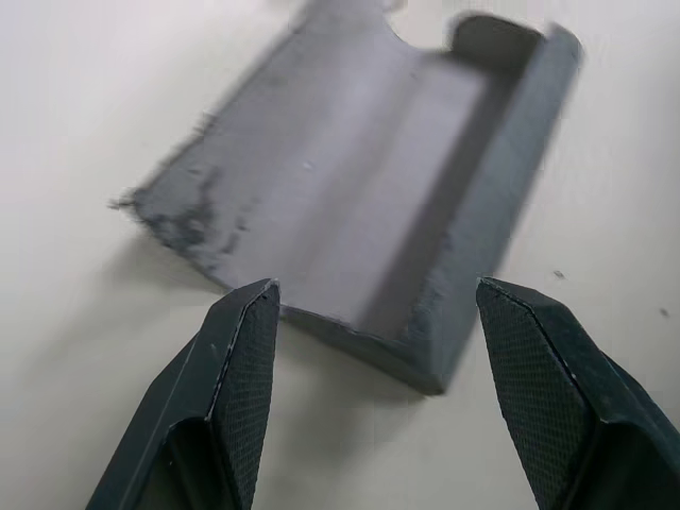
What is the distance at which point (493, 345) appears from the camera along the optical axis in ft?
0.312

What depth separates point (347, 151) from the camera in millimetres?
180

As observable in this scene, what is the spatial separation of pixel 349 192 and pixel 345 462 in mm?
99

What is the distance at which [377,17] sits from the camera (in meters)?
0.216

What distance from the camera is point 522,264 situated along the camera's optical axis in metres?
0.156

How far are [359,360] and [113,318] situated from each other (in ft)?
0.305

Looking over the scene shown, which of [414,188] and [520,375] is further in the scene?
[414,188]

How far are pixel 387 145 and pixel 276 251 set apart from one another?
67 millimetres

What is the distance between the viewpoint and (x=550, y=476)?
0.226 feet

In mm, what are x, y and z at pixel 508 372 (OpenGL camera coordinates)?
(35, -24, -86)

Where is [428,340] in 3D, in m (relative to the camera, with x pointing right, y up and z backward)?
(0.024, -0.023, -0.114)

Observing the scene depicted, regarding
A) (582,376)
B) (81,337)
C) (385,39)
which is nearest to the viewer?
(582,376)

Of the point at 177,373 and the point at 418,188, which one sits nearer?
the point at 177,373

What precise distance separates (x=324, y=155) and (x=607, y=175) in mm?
117

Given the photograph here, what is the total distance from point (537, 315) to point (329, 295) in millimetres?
88

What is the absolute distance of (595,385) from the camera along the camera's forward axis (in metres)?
0.062

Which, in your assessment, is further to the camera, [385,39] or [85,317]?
[385,39]

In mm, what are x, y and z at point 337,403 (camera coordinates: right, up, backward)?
(-1, -47, -135)

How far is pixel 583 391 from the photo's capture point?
0.200 ft

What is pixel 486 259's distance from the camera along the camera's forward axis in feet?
0.440

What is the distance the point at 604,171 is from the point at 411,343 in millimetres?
123

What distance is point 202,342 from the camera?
2.75 inches

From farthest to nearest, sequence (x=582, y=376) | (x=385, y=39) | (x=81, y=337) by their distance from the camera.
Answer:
(x=385, y=39) → (x=81, y=337) → (x=582, y=376)
